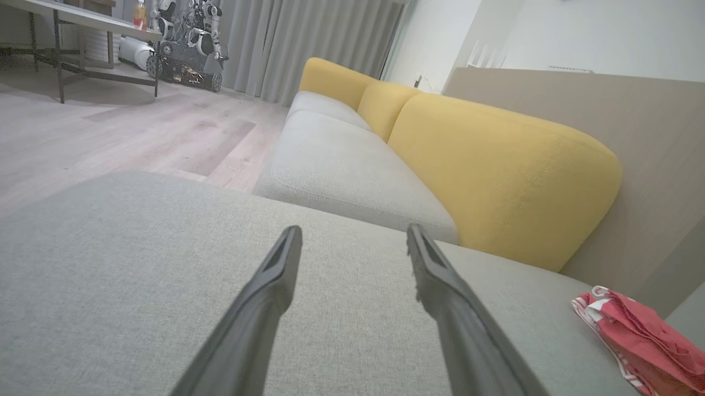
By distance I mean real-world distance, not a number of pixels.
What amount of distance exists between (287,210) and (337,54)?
3.502 metres

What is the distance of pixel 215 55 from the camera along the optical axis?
2787 mm

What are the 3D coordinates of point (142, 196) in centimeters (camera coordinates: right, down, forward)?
(-28.3, -1.8, 35.5)

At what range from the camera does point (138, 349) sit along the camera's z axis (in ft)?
0.621

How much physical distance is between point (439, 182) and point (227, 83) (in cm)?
331.1

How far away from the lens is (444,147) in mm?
1027

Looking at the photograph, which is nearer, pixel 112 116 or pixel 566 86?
pixel 566 86

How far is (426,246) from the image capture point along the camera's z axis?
0.305ft

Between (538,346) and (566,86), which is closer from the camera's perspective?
(538,346)

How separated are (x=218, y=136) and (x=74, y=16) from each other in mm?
877

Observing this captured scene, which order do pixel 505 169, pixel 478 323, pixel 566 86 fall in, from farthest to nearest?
pixel 566 86, pixel 505 169, pixel 478 323

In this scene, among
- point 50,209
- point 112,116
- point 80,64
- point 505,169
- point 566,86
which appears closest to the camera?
point 50,209

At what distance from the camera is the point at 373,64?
345.6 centimetres

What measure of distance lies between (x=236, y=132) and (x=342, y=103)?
110.5 cm

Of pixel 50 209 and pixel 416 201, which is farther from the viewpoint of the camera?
pixel 416 201

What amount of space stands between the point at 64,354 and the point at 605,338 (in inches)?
23.90

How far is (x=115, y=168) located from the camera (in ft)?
3.329

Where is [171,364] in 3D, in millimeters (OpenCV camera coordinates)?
(-131, 112, 188)

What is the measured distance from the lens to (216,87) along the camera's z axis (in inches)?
114.21

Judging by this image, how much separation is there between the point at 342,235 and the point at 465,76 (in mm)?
1638

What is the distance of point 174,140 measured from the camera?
4.673 feet

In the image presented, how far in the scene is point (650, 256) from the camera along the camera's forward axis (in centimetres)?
61.8

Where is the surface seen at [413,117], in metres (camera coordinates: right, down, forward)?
(0.314, -0.479, 1.387)
